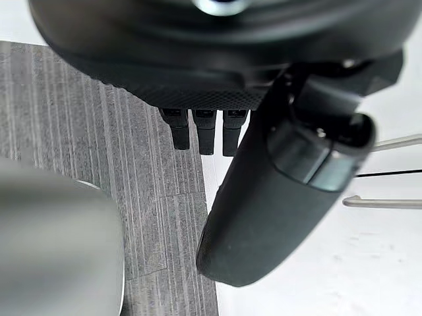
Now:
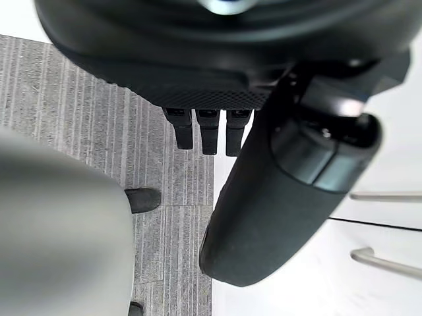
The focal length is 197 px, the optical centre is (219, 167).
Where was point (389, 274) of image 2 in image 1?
[374, 214]
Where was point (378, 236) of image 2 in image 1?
[362, 185]
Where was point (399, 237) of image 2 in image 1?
[379, 182]
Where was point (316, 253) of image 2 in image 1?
hidden
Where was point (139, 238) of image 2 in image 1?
[138, 232]
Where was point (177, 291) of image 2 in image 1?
[181, 276]
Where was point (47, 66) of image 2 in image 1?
[10, 66]
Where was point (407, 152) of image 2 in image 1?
[379, 111]
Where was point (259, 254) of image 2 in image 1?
on the gripper
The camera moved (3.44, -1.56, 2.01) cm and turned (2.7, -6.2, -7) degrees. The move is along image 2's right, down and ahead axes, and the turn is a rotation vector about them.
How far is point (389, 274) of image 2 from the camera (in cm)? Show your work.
Same point in image 1: (374, 214)
Lens distortion: small
Corrected for the turn = (374, 214) rotated by (-2.7, 6.2, 7) degrees = (406, 251)
Shift in y = 251 - 274 = -23 px
Pixels from centre = 251 - 167 = 84 px
Depth = (focal length * move down - pixels from centre * move ahead) / shift = (197 * (-1.56) - 84 * 2.01) / (-23) = (-307.32 - 168.84) / (-23) = -476.16 / (-23) = 20.7 cm
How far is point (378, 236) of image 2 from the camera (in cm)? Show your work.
Same point in image 1: (362, 185)
Lens distortion: small
Corrected for the turn = (362, 185) rotated by (-2.7, 6.2, 7) degrees = (394, 217)
Shift in y = 217 - 236 = -19 px
Pixels from centre = 217 - 167 = 50 px
Depth = (focal length * move down - pixels from centre * move ahead) / shift = (197 * (-1.56) - 50 * 2.01) / (-19) = (-307.32 - 100.5) / (-19) = -407.82 / (-19) = 21.5 cm
